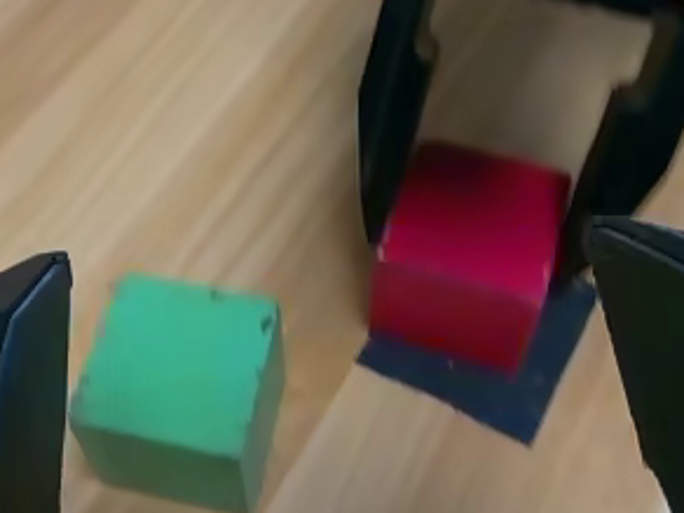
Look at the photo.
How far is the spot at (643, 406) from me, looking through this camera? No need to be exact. 5 inches
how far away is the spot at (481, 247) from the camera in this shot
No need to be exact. 9 inches
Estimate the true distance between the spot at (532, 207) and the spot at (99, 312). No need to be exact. 5 inches
